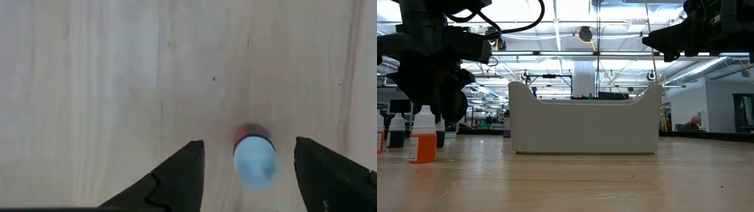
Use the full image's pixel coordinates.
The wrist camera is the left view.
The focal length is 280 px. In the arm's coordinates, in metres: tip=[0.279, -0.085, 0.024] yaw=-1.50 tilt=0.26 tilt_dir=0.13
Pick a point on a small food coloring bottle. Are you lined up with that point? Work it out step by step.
Small food coloring bottle: pixel (255, 160)
Going straight down, the gripper lands at: (246, 143)
Offset right in the image ≈ 0.003 m
Offset up in the image ≈ -0.006 m
Image right, in the arm's axes = (cos(yaw), sin(yaw)) = (cos(-1.50), sin(-1.50)) = (0.071, -0.997)
Image up, in the arm's axes = (-sin(yaw), cos(yaw)) = (0.997, 0.071)
Move = offset right × image right + offset up × image up = 0.003 × (0.071, -0.997) + (-0.006) × (0.997, 0.071) = (-0.006, -0.003) m
New position = tip + move = (0.279, -0.085) + (-0.006, -0.003) = (0.273, -0.088) m
Distance to move = √((-0.006)² + (-0.003)²) = 0.007 m
Lined up (within 0.02 m)? 0.007 < 0.02, so yes
